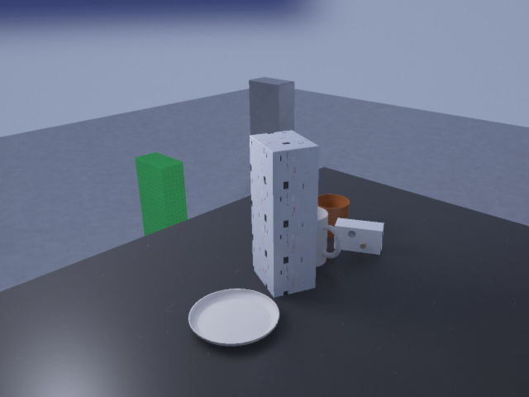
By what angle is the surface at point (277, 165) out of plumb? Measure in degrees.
0 deg.

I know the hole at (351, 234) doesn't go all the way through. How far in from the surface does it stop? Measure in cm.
1.6 centimeters.

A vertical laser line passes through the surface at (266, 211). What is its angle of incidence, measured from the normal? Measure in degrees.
90 deg.

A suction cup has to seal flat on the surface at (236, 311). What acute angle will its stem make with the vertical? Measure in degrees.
0 deg.

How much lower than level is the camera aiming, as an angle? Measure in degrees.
23 deg.

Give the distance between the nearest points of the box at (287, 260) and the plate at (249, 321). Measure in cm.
1.9 centimeters.

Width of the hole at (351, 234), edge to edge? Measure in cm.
1.5 centimeters.

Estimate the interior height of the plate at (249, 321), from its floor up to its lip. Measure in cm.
1.1 centimeters.

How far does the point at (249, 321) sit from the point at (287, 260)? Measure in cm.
11.4 centimeters.

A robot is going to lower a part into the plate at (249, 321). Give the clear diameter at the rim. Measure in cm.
13.4 centimeters.

